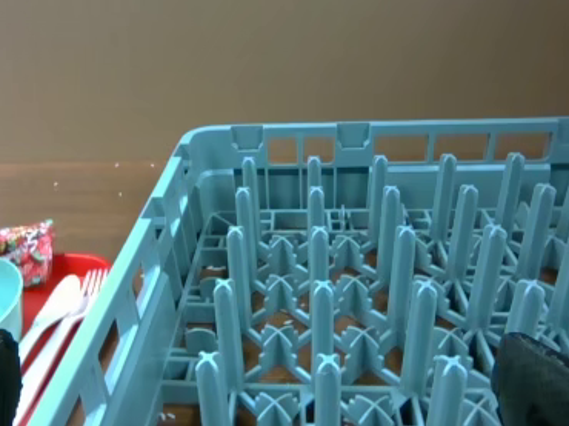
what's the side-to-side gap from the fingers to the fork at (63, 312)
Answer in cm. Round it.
left: 14 cm
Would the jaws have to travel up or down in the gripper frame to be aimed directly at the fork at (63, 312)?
down
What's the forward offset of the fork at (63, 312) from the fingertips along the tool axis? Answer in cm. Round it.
around 22 cm
